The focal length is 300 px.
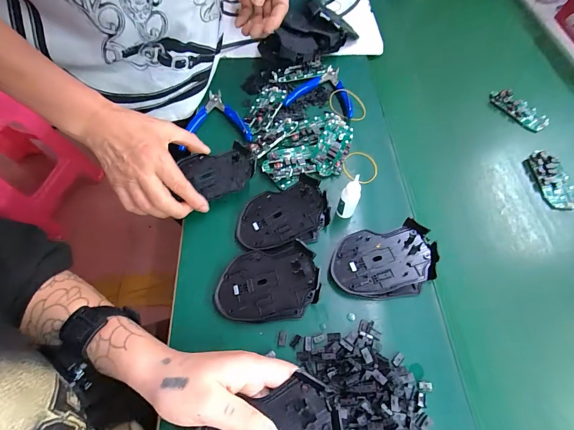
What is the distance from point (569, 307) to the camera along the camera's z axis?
34.7cm

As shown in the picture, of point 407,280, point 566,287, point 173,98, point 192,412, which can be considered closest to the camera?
point 192,412

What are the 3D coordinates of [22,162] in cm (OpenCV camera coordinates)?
(-116.5, -23.0, 130.4)

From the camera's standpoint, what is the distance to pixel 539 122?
48.4 cm

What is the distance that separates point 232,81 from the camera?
0.523 metres

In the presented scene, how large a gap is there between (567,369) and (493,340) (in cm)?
7.4

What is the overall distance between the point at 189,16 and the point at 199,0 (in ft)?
0.074

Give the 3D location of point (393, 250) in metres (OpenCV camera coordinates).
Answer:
(0.123, 0.041, 0.343)

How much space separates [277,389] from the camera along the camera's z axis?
23.6cm

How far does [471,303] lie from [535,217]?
0.164 metres

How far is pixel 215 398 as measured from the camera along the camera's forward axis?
21.3 cm

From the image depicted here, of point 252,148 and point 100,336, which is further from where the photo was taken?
point 252,148

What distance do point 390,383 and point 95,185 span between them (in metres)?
1.349

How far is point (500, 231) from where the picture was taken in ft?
1.282

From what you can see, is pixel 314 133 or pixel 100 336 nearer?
pixel 100 336

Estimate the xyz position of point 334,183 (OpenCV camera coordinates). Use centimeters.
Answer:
(6.7, -4.4, 41.8)

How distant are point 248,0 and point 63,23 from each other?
0.232 m

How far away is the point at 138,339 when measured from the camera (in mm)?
261

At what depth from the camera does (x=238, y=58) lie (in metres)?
0.542

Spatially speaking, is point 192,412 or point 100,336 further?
point 100,336

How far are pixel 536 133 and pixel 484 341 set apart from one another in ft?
1.174

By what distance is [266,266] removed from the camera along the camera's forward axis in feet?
1.103

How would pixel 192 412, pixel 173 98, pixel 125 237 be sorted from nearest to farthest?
1. pixel 192 412
2. pixel 173 98
3. pixel 125 237
